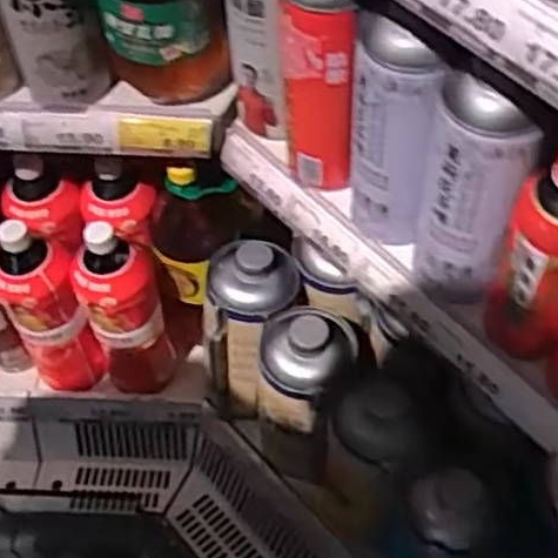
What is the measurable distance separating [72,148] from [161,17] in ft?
0.626

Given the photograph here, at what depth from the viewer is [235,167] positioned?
83.1 centimetres

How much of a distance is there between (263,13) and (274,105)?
112 millimetres

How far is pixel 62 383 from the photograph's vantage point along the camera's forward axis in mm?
1103

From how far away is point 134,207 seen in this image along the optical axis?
98.4 cm

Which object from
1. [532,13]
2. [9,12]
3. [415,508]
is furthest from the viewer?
[415,508]

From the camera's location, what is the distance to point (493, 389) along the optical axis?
2.291 ft

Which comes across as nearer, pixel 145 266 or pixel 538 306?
pixel 538 306

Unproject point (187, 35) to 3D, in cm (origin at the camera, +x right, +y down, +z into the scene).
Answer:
(-8.3, -22.1, 74.7)

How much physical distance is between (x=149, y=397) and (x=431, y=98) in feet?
2.165

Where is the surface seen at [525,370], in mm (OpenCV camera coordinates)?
(200, 74, 672)

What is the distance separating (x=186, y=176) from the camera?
35.79 inches

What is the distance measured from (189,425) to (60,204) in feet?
1.110

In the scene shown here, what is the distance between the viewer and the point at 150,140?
0.840 metres

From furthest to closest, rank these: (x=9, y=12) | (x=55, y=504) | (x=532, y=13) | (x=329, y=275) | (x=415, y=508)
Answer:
(x=55, y=504), (x=329, y=275), (x=415, y=508), (x=9, y=12), (x=532, y=13)

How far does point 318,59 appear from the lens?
25.56 inches

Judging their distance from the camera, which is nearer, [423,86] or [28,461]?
[423,86]

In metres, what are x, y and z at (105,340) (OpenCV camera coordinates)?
(-0.209, 0.073, 1.010)

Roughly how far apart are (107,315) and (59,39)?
1.041 ft

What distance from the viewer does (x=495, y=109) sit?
54.8 centimetres

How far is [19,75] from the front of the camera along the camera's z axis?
32.59 inches

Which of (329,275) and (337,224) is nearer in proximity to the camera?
(337,224)

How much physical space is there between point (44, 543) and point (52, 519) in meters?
0.044
